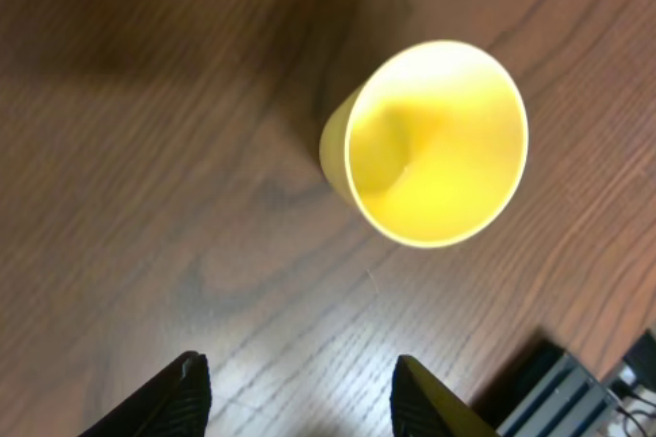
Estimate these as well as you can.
What distance along the pointing axis separates the jaws from the yellow cup at 424,141 in centimetres? Reply in plain English. -> The yellow cup at 424,141 is 16.5 cm ahead.
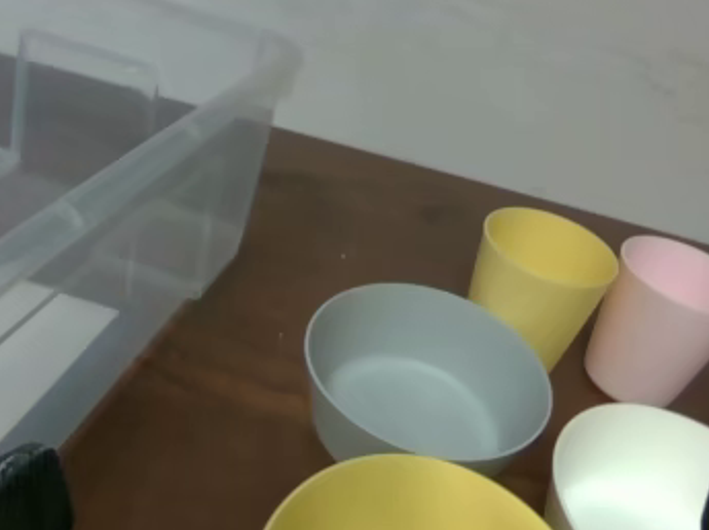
What distance along the pointing axis separates the jaws from the grey bowl at 430,376 in centimetres? Reply in plain English. -> The grey bowl at 430,376 is 23.8 cm ahead.
